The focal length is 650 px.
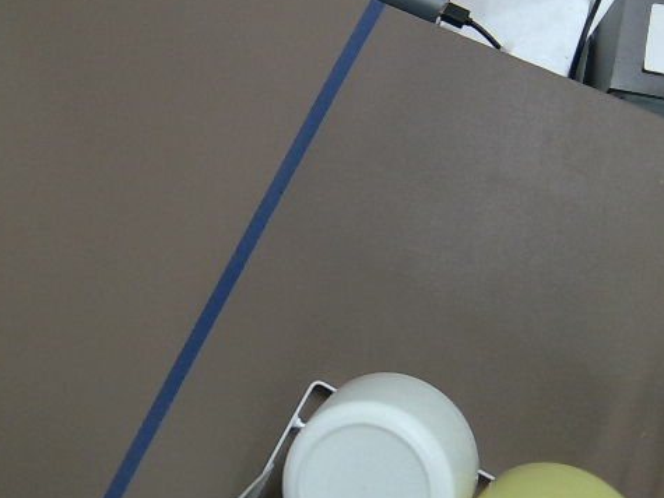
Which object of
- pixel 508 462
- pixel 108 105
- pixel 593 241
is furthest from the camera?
pixel 108 105

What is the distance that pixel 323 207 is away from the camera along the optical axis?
39.6 cm

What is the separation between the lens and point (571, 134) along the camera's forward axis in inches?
15.74

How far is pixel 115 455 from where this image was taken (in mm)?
368

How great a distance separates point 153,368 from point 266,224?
0.110m

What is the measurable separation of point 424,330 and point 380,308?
2.8 cm

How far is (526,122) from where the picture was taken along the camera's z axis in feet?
1.321

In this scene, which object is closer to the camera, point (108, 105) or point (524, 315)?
point (524, 315)

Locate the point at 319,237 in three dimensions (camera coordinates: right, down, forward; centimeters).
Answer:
(-0.8, -0.7, 39.2)

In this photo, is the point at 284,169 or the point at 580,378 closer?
the point at 580,378

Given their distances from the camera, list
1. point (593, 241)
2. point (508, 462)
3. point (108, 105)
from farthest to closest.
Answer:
point (108, 105) > point (593, 241) > point (508, 462)

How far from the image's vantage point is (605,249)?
385 millimetres

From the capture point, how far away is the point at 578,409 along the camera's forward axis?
36.7 cm

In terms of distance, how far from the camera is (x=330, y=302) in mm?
383

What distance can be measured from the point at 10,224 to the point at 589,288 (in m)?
0.354

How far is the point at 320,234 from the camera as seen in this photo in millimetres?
392

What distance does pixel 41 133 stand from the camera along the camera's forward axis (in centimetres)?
41.1

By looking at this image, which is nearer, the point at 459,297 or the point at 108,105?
the point at 459,297

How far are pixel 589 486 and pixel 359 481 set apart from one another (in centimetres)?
8.8

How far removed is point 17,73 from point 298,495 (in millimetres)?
349

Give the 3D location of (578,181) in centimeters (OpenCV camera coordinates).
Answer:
(14.5, -4.0, 39.4)

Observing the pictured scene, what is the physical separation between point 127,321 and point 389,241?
0.541ft

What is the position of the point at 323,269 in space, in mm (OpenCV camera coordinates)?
(-5, 12, 388)
